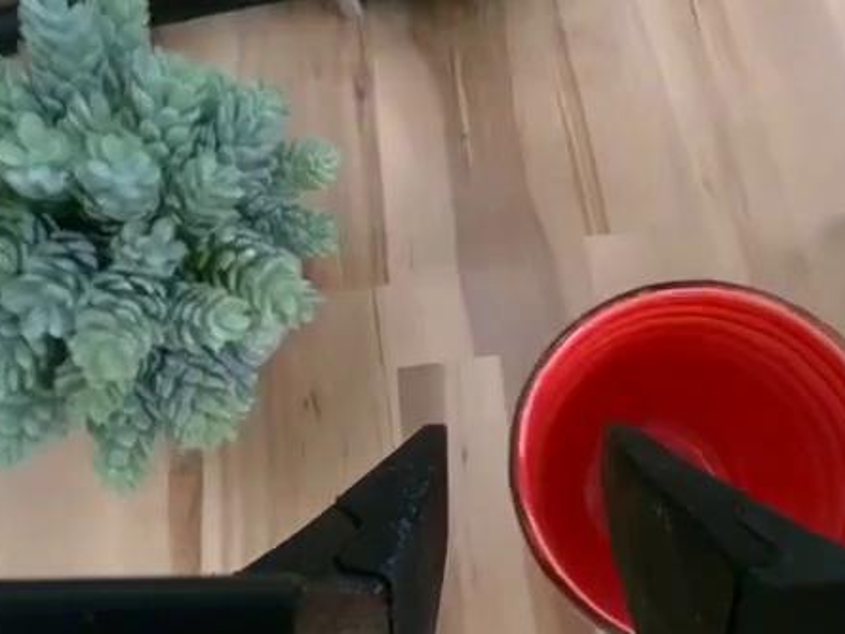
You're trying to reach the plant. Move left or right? left
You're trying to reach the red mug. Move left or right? right
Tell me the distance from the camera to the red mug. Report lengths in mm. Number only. 179
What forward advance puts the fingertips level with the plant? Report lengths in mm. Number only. 73
